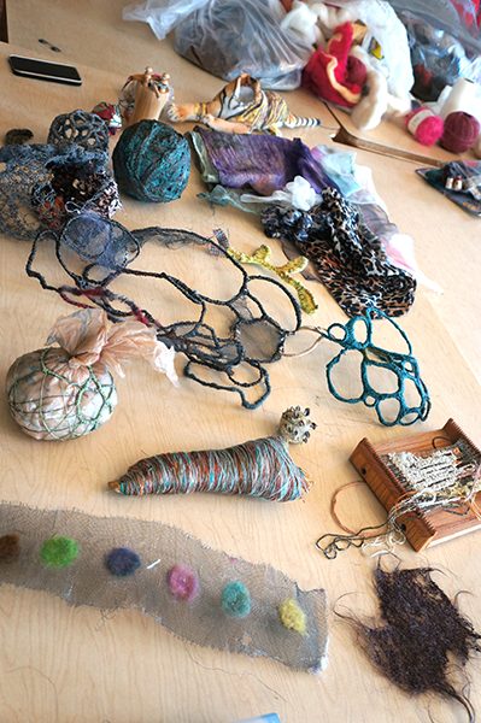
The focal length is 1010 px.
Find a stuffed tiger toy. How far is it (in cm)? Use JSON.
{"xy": [241, 110], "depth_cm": 150.9}
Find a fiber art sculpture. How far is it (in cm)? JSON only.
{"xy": [227, 468], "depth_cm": 98.9}
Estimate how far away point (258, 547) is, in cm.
98.1
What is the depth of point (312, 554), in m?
0.995
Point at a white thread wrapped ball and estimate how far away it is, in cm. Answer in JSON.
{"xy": [59, 394], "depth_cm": 94.4}
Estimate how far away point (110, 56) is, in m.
1.651
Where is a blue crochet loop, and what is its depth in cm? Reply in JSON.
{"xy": [379, 362], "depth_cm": 119.1}
